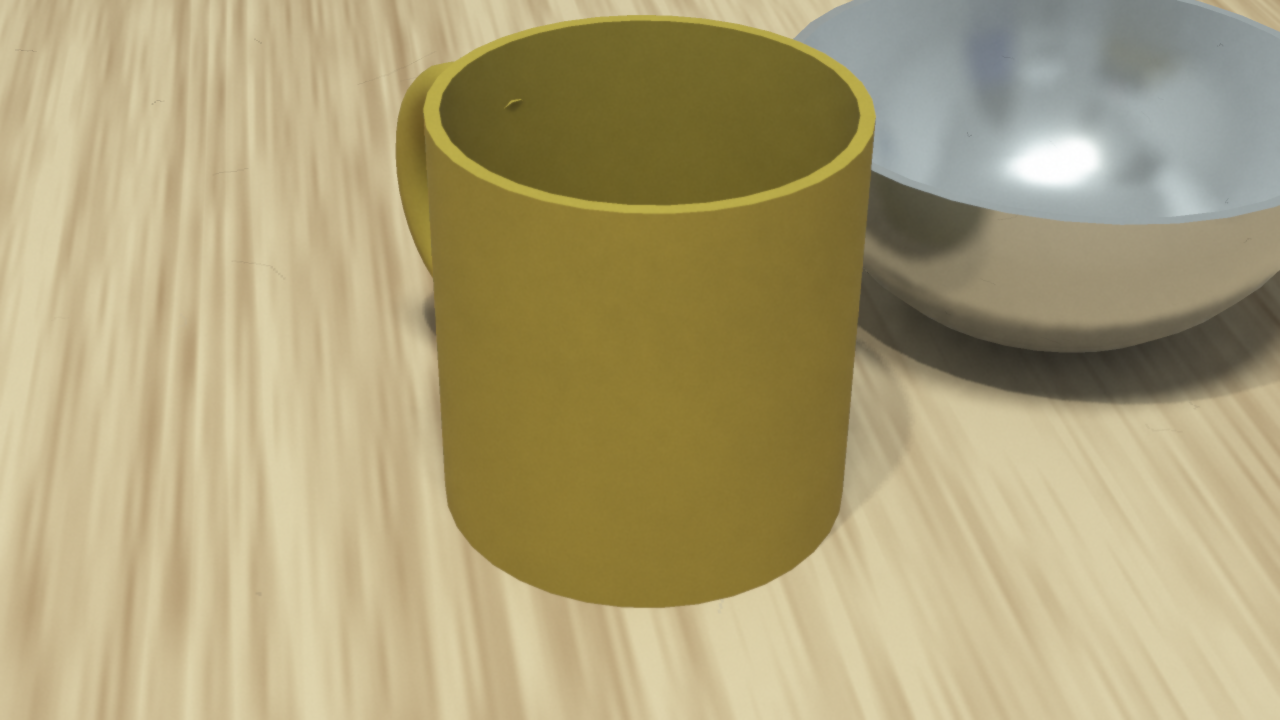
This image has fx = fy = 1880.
depth to the mug located at (642, 326) (inches):
13.5
depth of the spot at (993, 178) (inches):
20.3
the mug located at (642, 326) → the spot at (993, 178) length (inches):
8.0
the bowl located at (1066, 148) camera depth (inches):
20.3
depth at the spot at (935, 141) (inches):
20.2
the spot at (139, 487) depth (from camera) (inches):
16.2
distance the spot at (935, 141) to the spot at (139, 487) (inches):
9.2
